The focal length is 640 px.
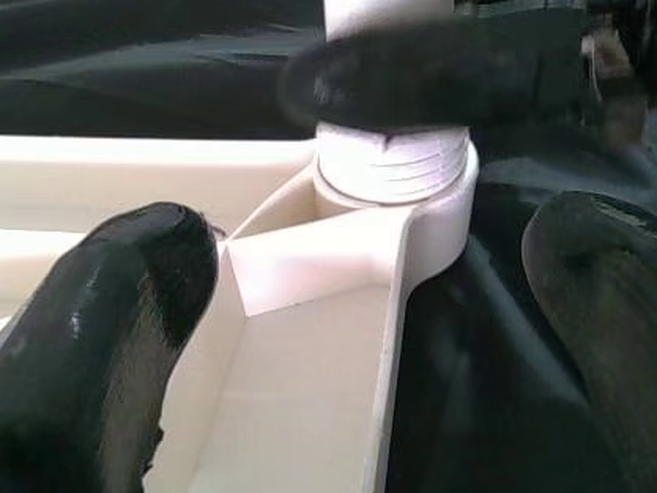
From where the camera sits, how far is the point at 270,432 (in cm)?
16.6

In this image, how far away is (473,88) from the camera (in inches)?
5.79

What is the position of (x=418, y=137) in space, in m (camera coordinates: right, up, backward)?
(0.025, 0.030, -0.175)

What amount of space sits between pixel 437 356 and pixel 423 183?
5.6 cm

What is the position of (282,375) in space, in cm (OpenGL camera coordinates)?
(-1.3, -3.5, -17.9)

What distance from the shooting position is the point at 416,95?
15.2cm

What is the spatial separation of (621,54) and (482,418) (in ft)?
0.346

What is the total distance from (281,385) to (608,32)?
0.391 feet

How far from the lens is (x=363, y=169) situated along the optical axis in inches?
7.39

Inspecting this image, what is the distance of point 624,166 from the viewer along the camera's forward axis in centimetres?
27.0

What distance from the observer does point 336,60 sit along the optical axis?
15.3cm

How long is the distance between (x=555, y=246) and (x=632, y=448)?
30 mm

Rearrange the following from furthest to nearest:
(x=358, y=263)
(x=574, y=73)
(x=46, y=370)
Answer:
(x=358, y=263)
(x=574, y=73)
(x=46, y=370)

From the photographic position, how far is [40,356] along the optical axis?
0.199 feet

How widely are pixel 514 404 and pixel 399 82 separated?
3.91 inches

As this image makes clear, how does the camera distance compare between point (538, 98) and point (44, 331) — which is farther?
point (538, 98)

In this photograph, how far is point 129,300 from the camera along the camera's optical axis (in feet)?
0.229

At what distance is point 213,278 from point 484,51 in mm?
83

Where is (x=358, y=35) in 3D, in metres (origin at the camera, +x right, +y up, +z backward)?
(0.007, 0.051, -0.151)

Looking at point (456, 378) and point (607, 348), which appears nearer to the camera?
point (607, 348)

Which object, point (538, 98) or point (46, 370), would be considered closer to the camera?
point (46, 370)

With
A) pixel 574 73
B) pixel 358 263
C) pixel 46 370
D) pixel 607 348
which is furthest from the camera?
pixel 358 263

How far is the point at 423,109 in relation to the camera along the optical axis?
154 millimetres
